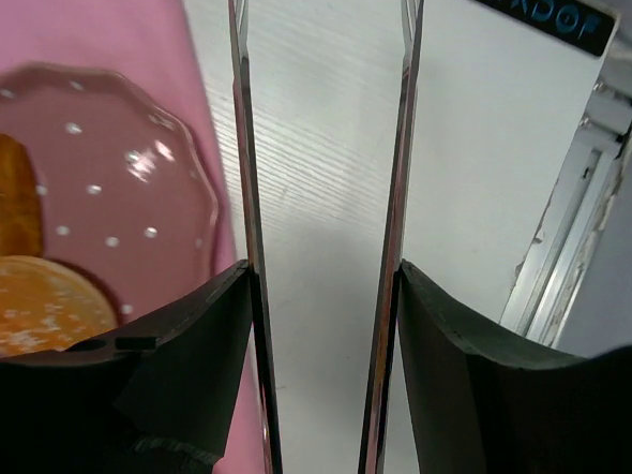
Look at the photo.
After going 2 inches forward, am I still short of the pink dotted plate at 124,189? yep
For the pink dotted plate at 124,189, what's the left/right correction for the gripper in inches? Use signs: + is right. -5
